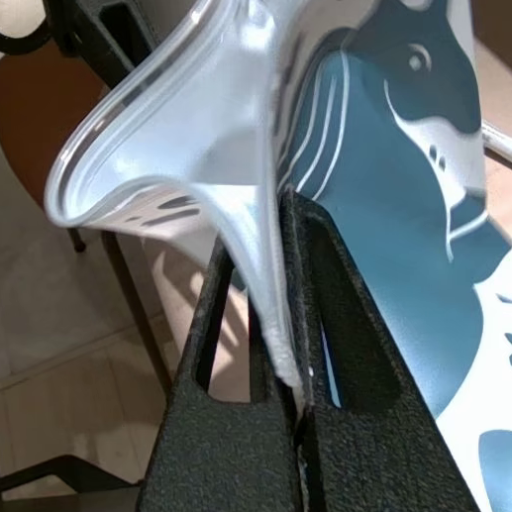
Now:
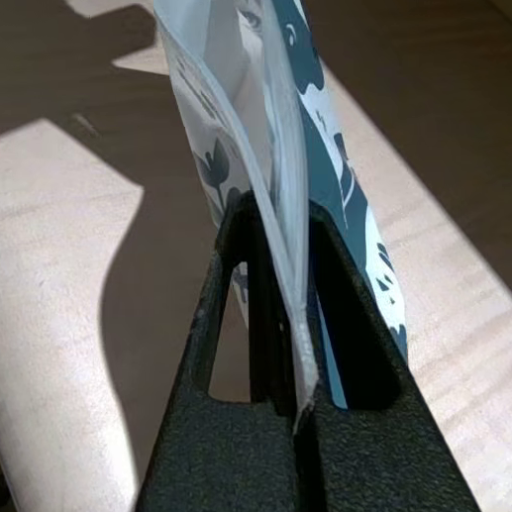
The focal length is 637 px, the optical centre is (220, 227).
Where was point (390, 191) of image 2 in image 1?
out of view
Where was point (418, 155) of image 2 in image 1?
out of view
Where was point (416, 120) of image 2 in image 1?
out of view
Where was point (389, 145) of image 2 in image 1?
out of view
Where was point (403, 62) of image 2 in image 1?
out of view
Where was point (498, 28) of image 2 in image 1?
out of view
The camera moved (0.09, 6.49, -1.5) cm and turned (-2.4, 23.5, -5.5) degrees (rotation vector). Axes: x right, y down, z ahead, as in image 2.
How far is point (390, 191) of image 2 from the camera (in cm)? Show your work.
Same point in image 1: out of view, so can't triangulate
Depth ~ 30.1 cm
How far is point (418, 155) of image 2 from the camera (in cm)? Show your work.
Same point in image 1: out of view, so can't triangulate
Depth ~ 31.9 cm
